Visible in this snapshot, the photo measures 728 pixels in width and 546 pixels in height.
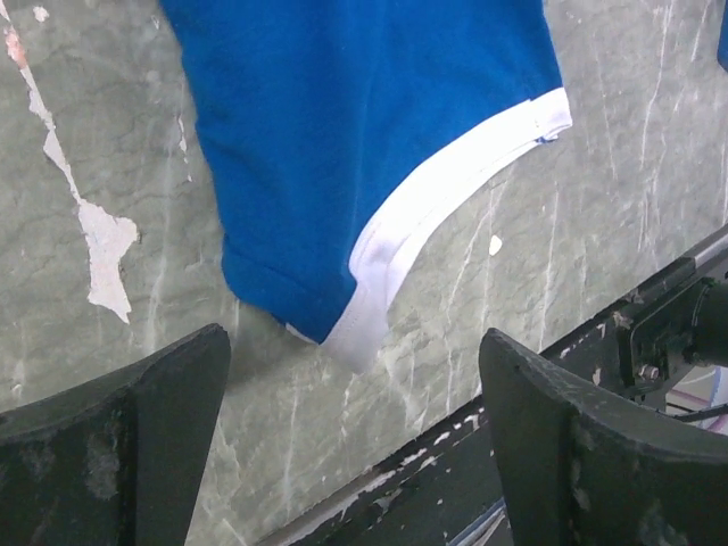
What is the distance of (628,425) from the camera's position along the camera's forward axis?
7.4cm

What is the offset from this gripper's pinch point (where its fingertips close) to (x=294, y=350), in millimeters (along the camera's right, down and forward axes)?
(-24, 12, 44)

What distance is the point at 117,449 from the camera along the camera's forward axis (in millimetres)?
85

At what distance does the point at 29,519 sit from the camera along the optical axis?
2.51 inches

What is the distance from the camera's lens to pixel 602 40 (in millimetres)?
288

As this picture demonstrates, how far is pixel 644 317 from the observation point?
0.33m

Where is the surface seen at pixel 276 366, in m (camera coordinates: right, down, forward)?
(-0.033, 0.036, 0.190)

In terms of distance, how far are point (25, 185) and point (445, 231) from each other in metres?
0.16

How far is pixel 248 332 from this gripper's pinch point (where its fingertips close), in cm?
5.1

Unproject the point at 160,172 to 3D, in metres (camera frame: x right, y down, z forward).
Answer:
(-0.066, -0.033, 0.161)

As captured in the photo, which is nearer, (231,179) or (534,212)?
(231,179)

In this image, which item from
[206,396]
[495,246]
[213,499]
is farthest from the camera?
[495,246]

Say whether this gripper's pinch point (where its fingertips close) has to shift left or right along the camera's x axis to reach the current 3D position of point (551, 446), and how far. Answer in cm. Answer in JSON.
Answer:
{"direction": "right", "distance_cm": 3.8}

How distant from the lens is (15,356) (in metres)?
0.14

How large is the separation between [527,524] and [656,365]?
11.60 inches

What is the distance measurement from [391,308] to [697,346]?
0.27 m

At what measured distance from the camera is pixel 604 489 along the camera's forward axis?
6.9 cm

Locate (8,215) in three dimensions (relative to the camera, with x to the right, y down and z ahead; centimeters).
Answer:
(-10.1, -1.6, 13.9)

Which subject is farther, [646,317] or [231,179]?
[646,317]

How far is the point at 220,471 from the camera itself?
18.1cm

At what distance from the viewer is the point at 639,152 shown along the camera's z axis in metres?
0.32

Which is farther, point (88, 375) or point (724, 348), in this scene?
point (724, 348)

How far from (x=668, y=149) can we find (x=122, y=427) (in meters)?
0.38

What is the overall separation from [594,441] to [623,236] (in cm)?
28.9

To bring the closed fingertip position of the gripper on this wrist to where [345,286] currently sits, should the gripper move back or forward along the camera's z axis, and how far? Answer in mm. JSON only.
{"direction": "forward", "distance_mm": 27}

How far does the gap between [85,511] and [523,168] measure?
242mm

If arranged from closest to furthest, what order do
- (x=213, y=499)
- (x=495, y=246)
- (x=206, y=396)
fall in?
1. (x=206, y=396)
2. (x=213, y=499)
3. (x=495, y=246)
